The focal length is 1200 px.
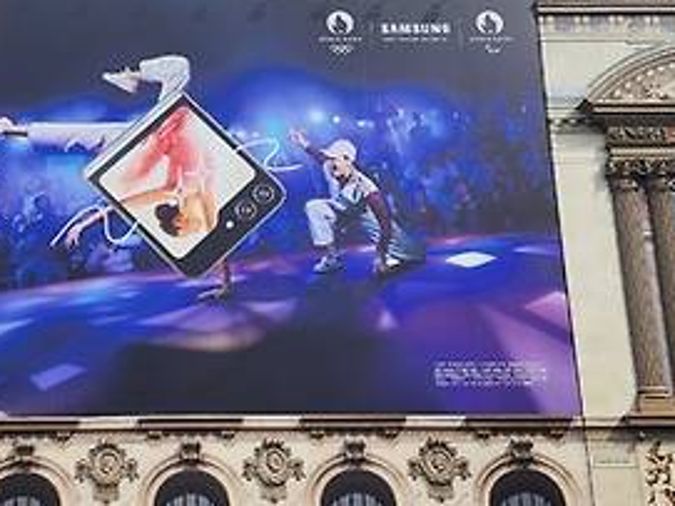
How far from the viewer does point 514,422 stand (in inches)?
1554

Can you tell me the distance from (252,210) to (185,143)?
3.44m

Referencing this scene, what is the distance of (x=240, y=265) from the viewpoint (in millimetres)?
40043

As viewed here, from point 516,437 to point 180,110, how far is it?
15.9m

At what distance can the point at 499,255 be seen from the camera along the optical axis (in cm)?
4152

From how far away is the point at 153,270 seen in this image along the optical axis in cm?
3967

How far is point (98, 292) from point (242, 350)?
16.8 feet

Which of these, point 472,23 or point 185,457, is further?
point 472,23

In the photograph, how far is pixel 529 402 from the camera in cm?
3973

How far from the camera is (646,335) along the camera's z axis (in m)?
41.1

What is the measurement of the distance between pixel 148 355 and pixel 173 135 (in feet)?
26.4

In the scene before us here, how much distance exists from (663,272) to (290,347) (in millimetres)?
13059

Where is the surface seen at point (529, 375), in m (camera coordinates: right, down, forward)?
(6.19, 3.99, 40.04)

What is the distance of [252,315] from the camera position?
39385 mm

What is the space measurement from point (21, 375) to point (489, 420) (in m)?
15.1

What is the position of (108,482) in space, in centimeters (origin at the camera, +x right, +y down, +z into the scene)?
(-721, 722, 3728)

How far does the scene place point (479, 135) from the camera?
142 ft

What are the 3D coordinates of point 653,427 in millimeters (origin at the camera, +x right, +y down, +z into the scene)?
(10083, 5622, 39876)

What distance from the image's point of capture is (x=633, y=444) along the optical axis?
1572 inches
